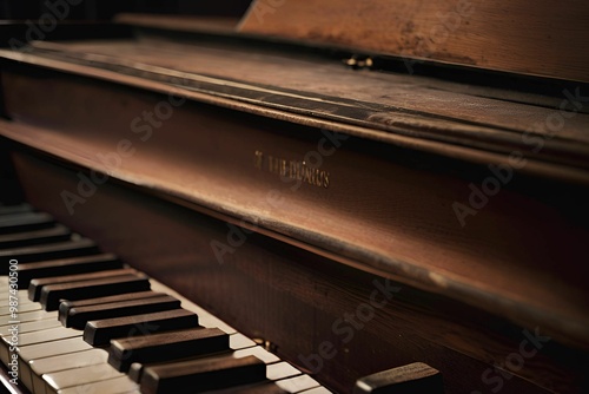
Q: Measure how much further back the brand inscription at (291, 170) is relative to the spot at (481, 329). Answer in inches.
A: 6.1
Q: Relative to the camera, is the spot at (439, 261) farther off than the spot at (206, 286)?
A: no
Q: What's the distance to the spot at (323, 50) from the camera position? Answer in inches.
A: 52.9
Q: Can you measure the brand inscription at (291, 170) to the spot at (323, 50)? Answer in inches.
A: 11.2
